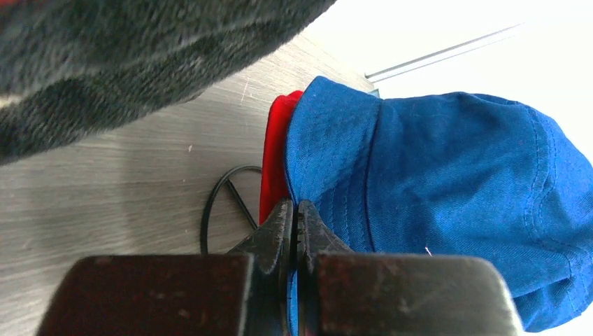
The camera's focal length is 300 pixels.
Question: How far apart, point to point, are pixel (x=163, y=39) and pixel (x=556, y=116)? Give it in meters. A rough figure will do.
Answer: 0.82 m.

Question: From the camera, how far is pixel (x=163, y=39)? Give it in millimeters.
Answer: 65 mm.

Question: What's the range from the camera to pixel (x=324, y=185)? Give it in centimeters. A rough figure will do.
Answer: 17 cm.

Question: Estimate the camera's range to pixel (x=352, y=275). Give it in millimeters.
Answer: 33 mm.

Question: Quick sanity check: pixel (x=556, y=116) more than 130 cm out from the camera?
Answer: No.

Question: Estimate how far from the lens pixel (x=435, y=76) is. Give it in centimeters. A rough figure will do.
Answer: 75 cm.

